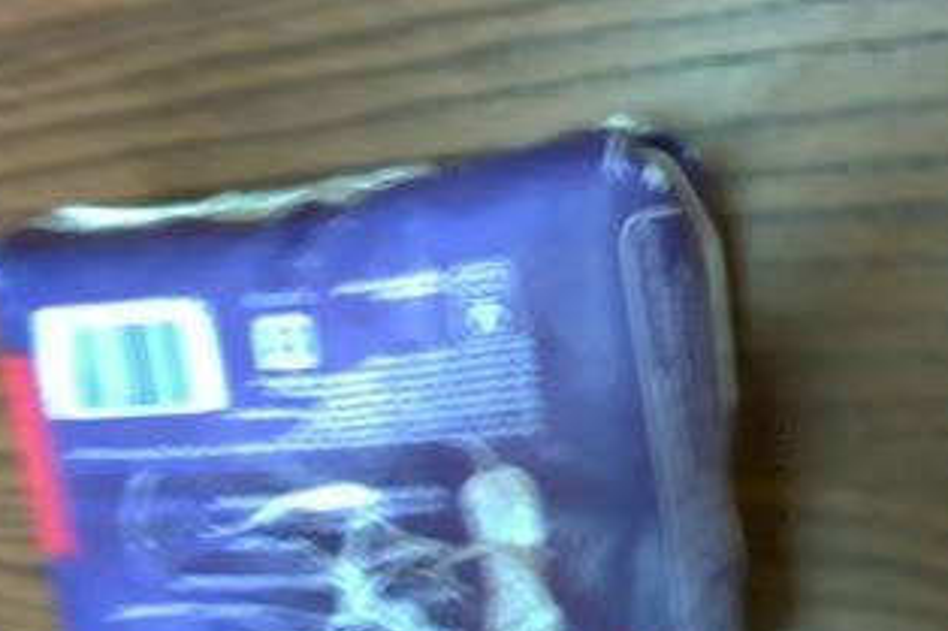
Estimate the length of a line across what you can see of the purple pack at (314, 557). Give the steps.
True span ≈ 12.0 cm
Edges: (59, 599), (730, 491)
Apparent span = √((730 − 59)² + (599 − 491)²) = 680 px
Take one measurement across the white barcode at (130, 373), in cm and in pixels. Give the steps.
True span ≈ 1.8 cm
Edges: (127, 303), (133, 415)
Apparent span = √((133 − 127)² + (415 − 303)²) = 112 px
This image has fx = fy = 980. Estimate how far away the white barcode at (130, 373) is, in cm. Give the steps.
Distance from the camera = focal length × true span / apparent span = 980 × 1.8 / 112 = 15.8 cm
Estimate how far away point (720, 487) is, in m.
0.158
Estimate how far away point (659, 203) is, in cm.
14.2
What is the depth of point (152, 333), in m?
0.158
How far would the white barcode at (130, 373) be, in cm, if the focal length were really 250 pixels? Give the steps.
Distance from the camera = focal length × true span / apparent span = 250 × 1.8 / 112 = 4.0 cm
